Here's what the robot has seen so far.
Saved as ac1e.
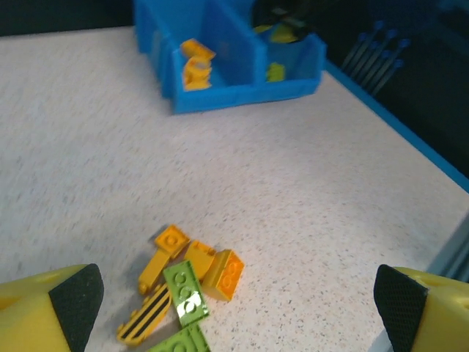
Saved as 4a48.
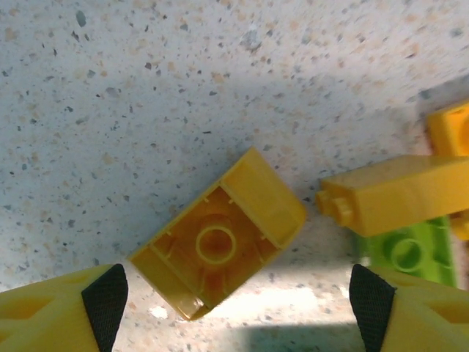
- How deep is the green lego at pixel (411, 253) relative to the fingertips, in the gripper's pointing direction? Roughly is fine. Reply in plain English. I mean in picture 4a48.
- Approximately 2 cm.
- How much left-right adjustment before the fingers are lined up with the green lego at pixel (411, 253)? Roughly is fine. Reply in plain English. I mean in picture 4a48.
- For the green lego at pixel (411, 253): 7 cm to the right.
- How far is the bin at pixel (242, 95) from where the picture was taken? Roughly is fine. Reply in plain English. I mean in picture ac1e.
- The depth is 50 cm.
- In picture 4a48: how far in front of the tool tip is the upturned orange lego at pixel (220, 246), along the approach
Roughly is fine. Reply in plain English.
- The upturned orange lego at pixel (220, 246): 1 cm.
